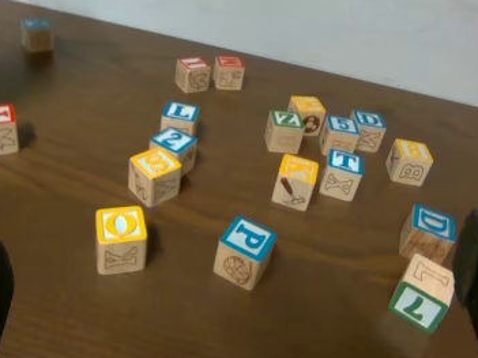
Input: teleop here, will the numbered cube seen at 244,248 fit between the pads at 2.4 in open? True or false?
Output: True.
